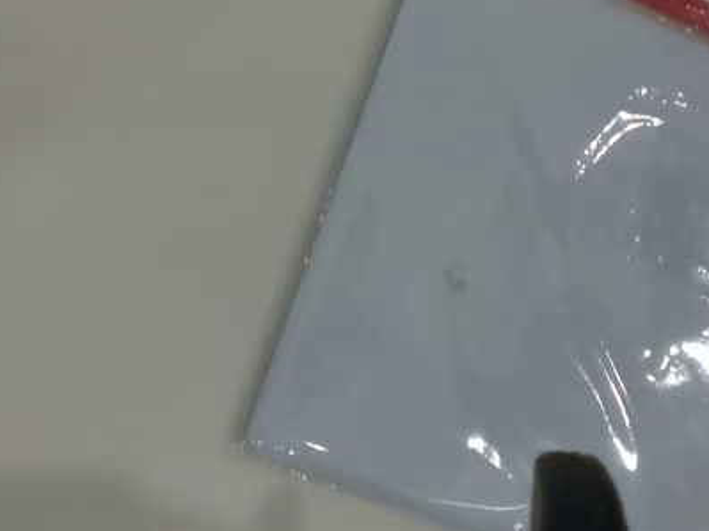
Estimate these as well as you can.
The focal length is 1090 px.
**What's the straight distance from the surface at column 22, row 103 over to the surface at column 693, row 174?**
about 26 centimeters

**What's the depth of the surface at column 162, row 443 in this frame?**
about 36 centimeters

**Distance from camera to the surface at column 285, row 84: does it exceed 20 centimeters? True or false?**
true

